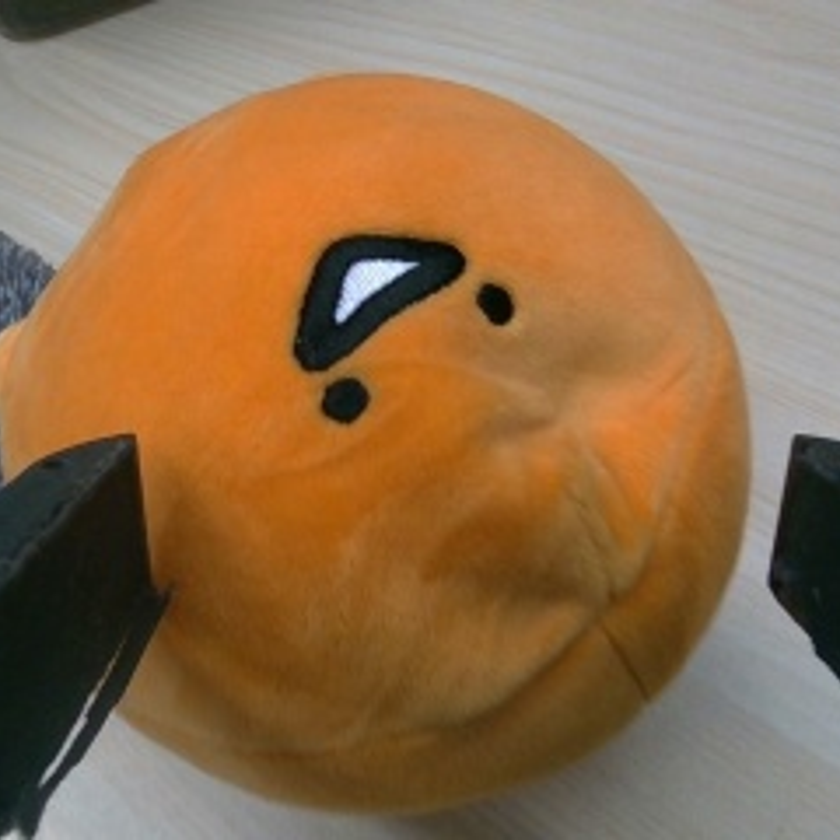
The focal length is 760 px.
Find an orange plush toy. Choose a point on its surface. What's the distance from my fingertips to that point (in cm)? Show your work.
Where the fingertips would meet: pixel (454, 464), depth ≈ 11.2 cm
Orange plush toy: pixel (390, 456), depth ≈ 9.3 cm
Forward = object depth - fingertip depth = 9.3 - 11.2 = -1.9 cm
Right of the fingertips ≈ -0.9 cm
Down from the fingertips ≈ -0.2 cm
Total distance = √(forward² + right² + down²) = √((-1.9)² + (-0.9)² + (-0.2)²) = 2.1 cm
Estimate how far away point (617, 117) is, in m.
0.270
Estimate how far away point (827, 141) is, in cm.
25.2
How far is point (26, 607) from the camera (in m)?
0.064
